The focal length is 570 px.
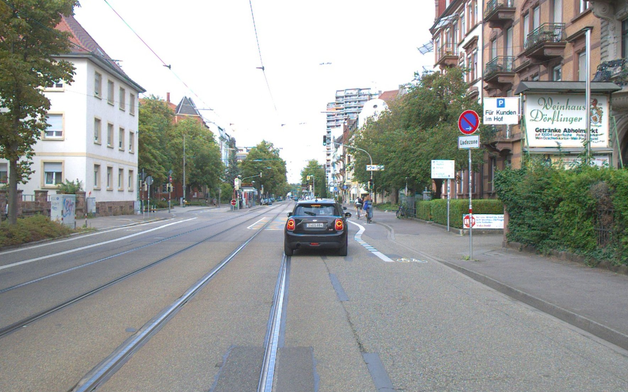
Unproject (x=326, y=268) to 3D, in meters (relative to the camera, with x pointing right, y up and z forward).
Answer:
(0.28, -1.52, 12.65)

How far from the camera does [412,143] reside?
32.9m

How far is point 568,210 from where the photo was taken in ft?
43.4

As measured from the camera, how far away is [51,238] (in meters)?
20.7

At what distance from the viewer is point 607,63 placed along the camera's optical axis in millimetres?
20900

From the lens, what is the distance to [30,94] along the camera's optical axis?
62.5ft

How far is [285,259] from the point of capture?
14616mm

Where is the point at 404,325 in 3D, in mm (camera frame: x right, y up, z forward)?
(1105, -1517, 7015)

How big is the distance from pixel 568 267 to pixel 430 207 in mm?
19236

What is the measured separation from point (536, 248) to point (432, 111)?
64.8 ft

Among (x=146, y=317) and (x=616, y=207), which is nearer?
(x=146, y=317)

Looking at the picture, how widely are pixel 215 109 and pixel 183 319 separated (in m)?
43.2

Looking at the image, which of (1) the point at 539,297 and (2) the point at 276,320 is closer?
(2) the point at 276,320

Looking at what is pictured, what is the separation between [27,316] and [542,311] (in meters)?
7.21

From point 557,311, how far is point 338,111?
4119cm

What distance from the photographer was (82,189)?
122ft

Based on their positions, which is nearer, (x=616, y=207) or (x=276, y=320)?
(x=276, y=320)

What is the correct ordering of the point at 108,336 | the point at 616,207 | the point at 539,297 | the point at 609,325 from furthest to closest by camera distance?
1. the point at 616,207
2. the point at 539,297
3. the point at 609,325
4. the point at 108,336

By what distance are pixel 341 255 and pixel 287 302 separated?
6.94 meters

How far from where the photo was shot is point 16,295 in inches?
348

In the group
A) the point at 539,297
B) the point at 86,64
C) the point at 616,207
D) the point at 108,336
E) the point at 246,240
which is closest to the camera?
the point at 108,336

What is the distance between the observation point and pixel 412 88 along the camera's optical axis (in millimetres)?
35282

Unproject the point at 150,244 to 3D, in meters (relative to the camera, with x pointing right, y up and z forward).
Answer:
(-5.44, -1.55, 19.08)
